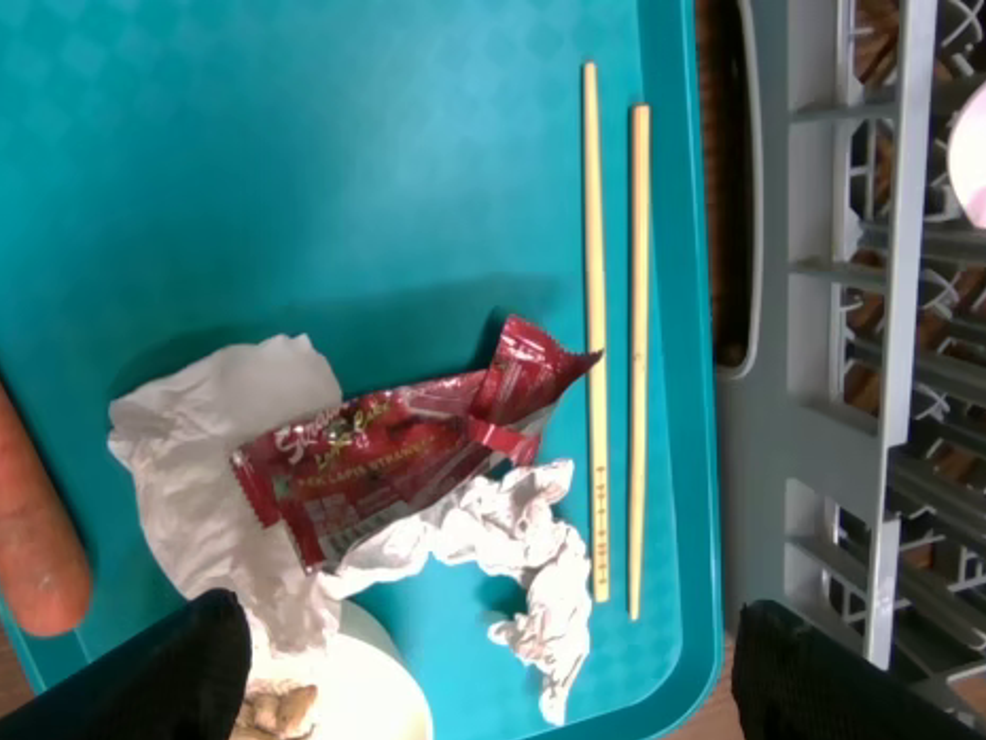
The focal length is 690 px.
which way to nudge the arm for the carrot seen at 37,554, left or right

left

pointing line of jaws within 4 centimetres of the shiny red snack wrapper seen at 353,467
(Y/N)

N

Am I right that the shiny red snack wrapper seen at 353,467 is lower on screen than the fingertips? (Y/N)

N

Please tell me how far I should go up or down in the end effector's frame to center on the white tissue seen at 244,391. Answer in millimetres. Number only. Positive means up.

-43

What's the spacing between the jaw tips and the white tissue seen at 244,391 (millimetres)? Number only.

188

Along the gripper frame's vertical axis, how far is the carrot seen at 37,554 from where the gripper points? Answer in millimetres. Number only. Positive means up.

-93

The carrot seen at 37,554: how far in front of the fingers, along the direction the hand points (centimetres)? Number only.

12

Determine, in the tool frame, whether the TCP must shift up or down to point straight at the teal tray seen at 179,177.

up

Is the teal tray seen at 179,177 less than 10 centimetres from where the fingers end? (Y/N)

N

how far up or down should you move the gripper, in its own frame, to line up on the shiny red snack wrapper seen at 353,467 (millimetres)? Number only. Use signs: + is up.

-68

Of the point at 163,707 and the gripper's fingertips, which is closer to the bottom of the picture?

the point at 163,707

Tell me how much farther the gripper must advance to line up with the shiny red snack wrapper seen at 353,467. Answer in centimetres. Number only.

14

